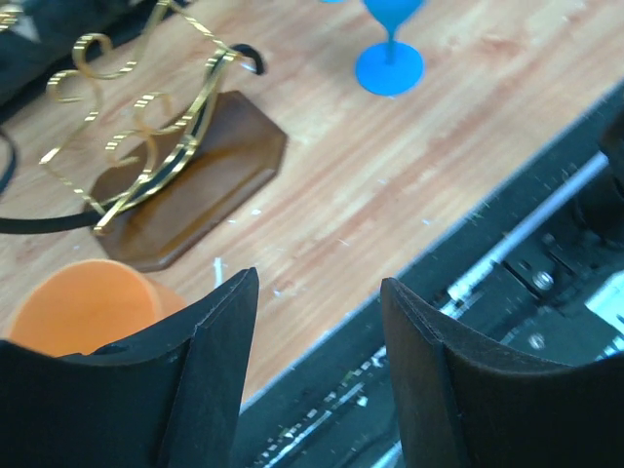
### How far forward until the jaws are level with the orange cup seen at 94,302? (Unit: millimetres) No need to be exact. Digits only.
25

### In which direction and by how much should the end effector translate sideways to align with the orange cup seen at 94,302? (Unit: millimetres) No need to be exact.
left 127

